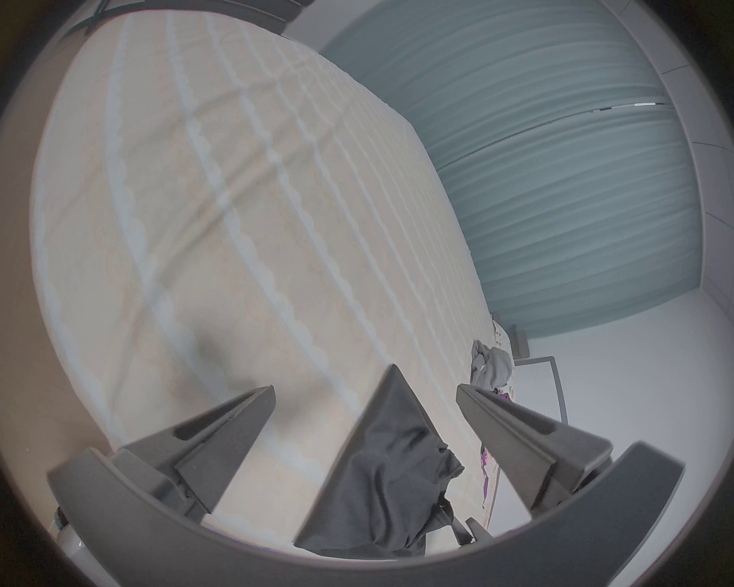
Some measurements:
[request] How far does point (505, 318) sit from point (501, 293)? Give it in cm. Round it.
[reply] 27cm
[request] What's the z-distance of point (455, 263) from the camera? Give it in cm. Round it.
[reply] 70cm
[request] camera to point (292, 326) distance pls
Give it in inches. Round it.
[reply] 6in
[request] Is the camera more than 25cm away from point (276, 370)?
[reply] no
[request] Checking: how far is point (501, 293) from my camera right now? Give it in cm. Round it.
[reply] 152cm
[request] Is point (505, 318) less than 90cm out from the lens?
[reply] no
